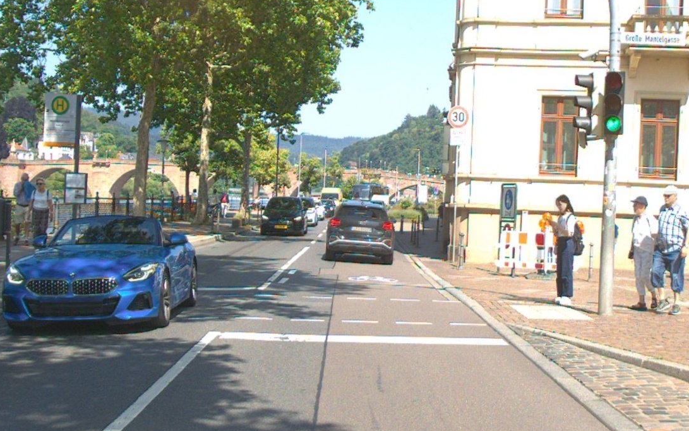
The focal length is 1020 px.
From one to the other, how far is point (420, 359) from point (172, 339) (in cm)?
297

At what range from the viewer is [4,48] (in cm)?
3463

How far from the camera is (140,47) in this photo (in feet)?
112

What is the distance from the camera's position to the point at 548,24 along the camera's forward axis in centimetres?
2800

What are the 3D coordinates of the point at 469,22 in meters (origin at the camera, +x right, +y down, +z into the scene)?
(3.50, -5.15, 28.41)

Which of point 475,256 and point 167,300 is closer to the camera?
point 167,300

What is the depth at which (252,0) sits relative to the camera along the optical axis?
102ft

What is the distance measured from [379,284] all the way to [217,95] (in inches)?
1277

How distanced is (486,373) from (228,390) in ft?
7.91

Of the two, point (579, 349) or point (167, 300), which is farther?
point (167, 300)

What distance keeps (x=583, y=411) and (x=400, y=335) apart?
4363 mm

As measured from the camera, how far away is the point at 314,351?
34.1ft

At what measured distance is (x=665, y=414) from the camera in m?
7.32

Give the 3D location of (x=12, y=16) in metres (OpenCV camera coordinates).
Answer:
(-10.69, -6.12, 33.14)

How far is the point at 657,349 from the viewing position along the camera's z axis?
10020 mm

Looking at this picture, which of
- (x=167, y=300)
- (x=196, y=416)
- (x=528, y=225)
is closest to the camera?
(x=196, y=416)

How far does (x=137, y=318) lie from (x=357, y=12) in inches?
840

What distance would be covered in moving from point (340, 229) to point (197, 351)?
1525 cm

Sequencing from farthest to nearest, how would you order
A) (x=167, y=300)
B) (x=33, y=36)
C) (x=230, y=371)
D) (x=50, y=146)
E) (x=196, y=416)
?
(x=33, y=36), (x=50, y=146), (x=167, y=300), (x=230, y=371), (x=196, y=416)

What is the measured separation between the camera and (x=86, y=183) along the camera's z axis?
23151 mm

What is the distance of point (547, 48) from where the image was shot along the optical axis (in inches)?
1102

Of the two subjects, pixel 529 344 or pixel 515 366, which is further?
pixel 529 344

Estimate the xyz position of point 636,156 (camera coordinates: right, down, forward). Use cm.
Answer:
(801, -154, 2774)
